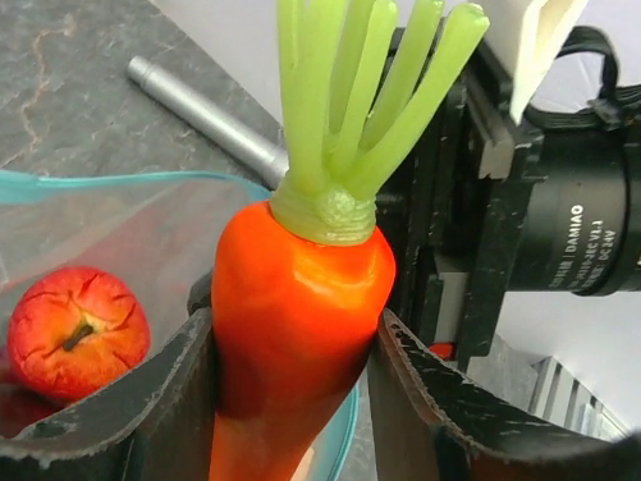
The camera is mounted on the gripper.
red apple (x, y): (79, 329)
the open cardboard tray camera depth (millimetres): can't see any open cardboard tray
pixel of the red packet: not in the image
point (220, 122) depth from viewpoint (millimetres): 577
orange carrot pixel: (302, 278)
